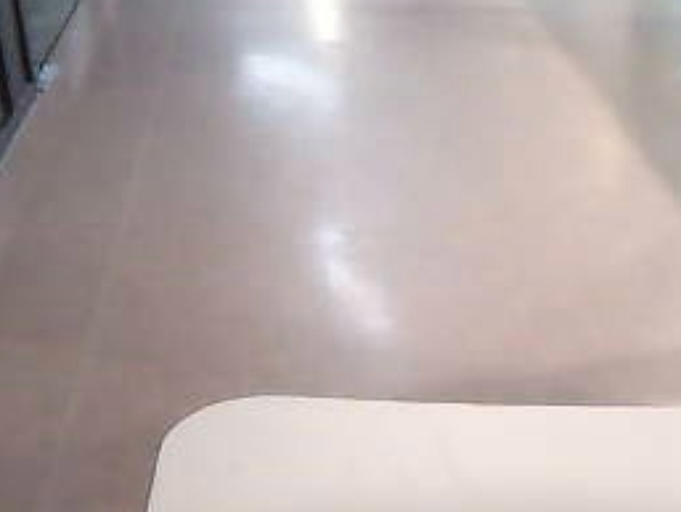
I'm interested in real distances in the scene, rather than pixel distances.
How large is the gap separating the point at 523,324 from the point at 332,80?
1.571m

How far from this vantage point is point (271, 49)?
386.9cm

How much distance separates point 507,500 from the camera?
538 mm

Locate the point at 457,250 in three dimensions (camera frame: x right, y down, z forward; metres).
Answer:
(0.241, -0.012, 2.491)

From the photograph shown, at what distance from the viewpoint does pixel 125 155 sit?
306.9cm

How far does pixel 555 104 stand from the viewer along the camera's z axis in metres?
3.326

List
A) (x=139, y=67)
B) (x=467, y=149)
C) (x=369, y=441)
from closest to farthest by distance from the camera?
(x=369, y=441)
(x=467, y=149)
(x=139, y=67)

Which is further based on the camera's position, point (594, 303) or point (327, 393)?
point (594, 303)

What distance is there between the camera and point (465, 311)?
2.237m

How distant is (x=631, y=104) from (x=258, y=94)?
1.046 metres

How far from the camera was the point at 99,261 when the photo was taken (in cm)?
250.6

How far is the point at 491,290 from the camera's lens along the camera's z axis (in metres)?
2.314

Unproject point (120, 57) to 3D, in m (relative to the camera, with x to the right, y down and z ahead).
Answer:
(-0.658, -0.598, 3.810)

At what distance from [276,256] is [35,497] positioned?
860mm

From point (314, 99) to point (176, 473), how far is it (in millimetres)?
2906

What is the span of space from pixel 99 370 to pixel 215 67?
1771mm

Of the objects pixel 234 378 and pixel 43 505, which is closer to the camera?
pixel 43 505

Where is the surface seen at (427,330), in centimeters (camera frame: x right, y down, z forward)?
(15.8, 13.5, 217.8)

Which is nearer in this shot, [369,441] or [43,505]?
[369,441]

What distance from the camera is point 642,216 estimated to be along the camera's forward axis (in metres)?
2.615

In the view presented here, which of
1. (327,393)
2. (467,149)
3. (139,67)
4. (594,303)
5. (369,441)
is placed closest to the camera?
(369,441)

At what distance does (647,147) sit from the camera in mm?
3001

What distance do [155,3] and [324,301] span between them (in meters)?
2.359
